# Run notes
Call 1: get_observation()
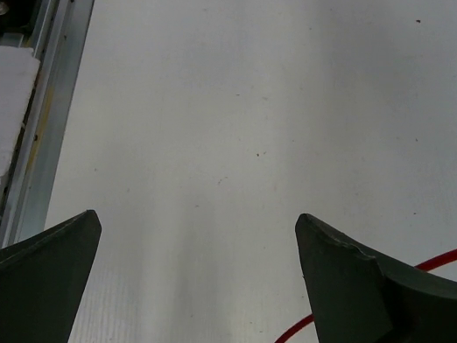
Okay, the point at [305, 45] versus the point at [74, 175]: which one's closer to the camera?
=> the point at [74, 175]
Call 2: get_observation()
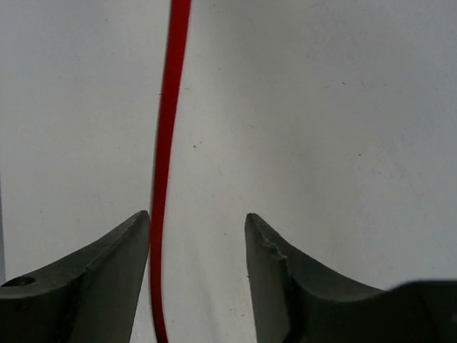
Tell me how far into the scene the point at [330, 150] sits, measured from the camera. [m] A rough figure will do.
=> 0.35 m
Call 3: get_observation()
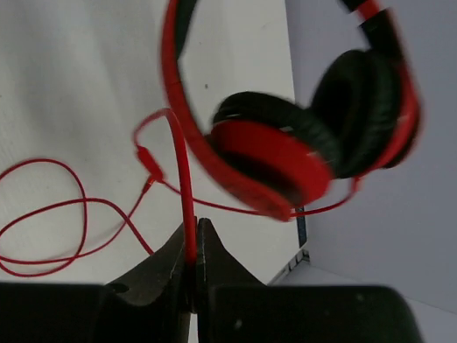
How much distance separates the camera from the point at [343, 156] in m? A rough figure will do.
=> 0.22 m
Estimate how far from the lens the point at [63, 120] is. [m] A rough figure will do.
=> 0.33 m
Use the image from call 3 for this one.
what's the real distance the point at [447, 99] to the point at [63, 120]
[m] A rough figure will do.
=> 0.50 m
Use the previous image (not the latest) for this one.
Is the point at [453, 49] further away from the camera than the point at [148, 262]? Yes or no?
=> yes
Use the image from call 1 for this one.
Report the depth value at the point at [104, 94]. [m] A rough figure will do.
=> 0.36 m
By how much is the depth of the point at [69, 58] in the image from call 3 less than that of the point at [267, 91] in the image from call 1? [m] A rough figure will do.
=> 0.05 m
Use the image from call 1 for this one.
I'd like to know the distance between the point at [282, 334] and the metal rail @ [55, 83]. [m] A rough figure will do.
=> 0.34 m
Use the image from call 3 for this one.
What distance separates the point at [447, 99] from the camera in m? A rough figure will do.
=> 0.49 m
